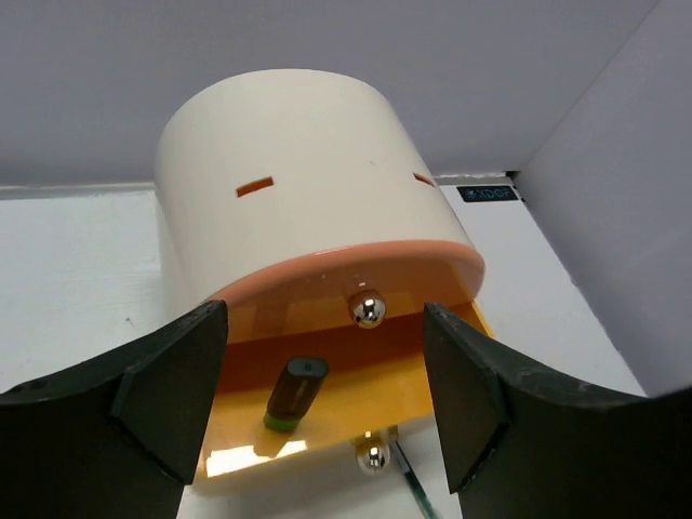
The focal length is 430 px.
Query: How far does the camera sit from the green highlighter?
Result: 23.0cm from the camera.
Query: What side-to-side motion aligns the claw with the green highlighter?
Result: From here, 1.5cm to the left.
